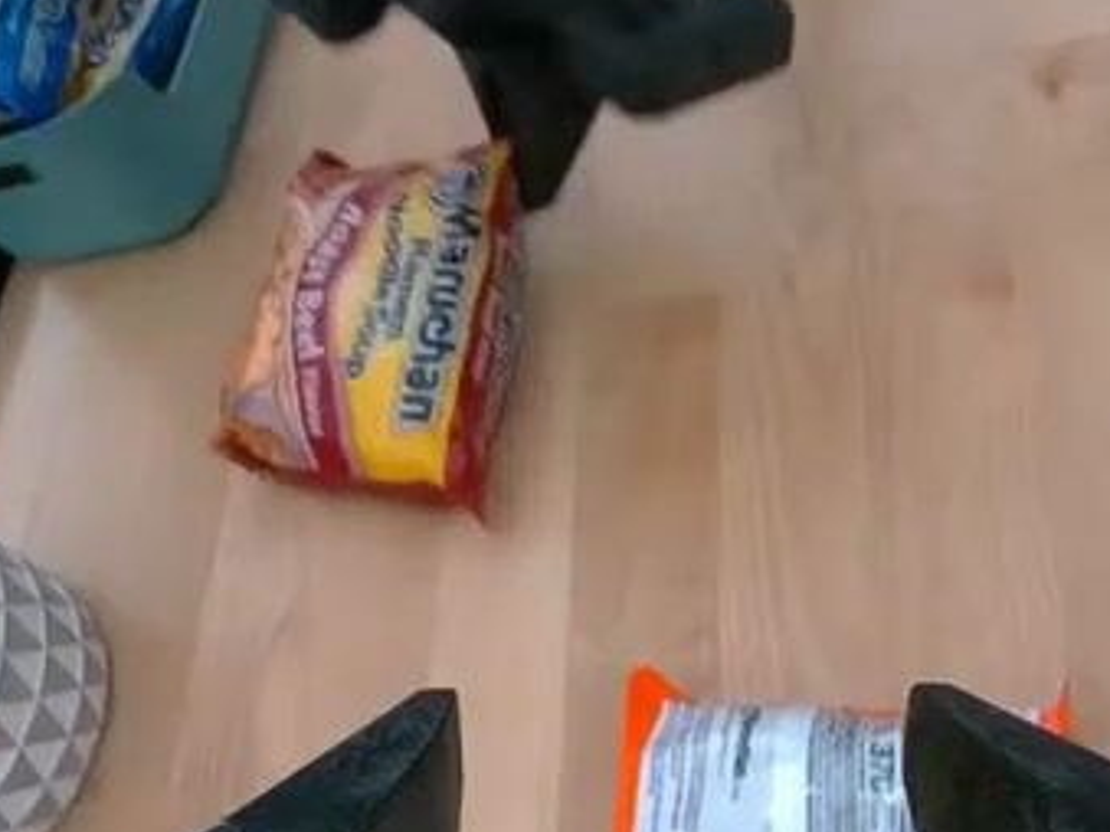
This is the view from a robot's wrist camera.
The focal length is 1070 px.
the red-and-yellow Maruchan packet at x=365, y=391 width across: 8.8 cm.
